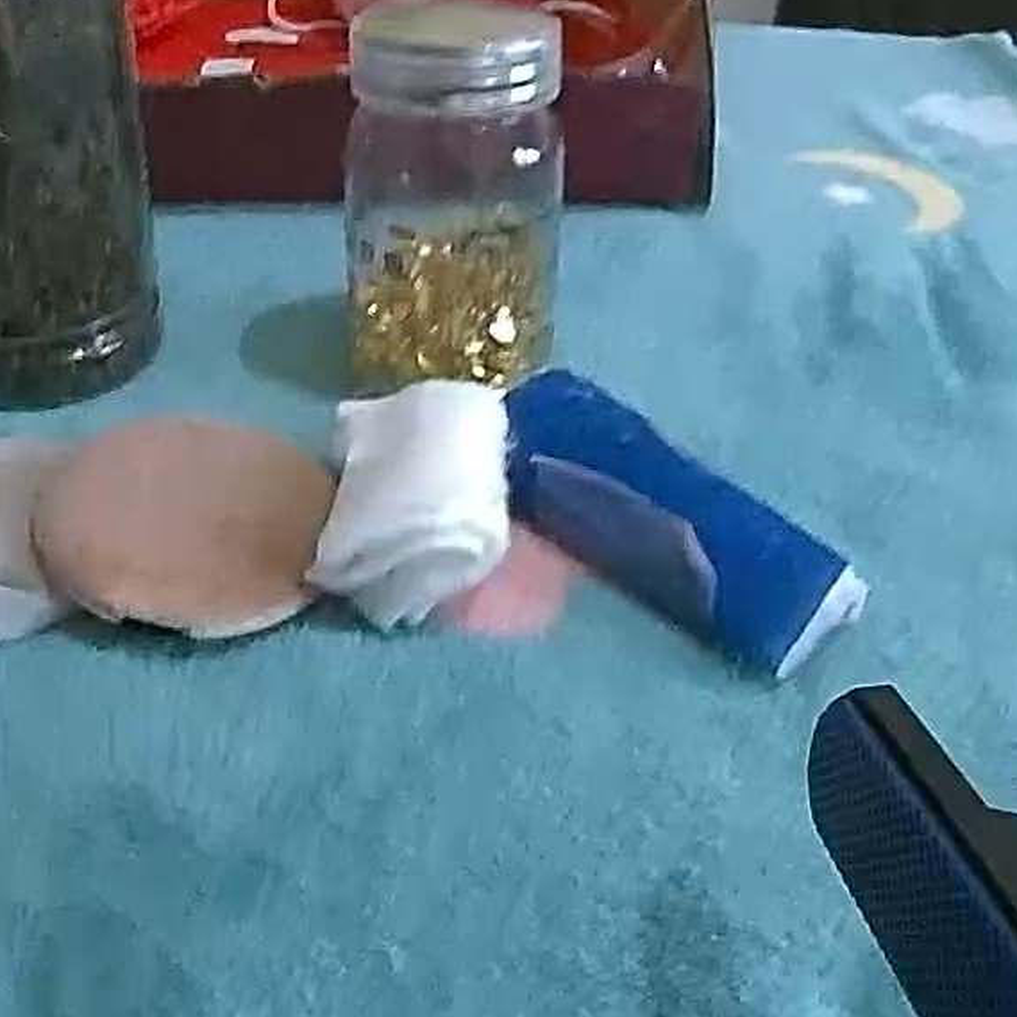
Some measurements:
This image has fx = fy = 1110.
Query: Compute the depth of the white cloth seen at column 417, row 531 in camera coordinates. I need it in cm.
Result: Estimated at 16.6 cm.
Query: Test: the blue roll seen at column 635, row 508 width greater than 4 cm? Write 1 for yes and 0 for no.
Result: 0
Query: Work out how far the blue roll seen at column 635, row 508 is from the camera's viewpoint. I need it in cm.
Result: About 17.8 cm from the camera.
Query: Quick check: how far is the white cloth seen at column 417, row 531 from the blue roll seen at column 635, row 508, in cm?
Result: Best guess: 3.9 cm.
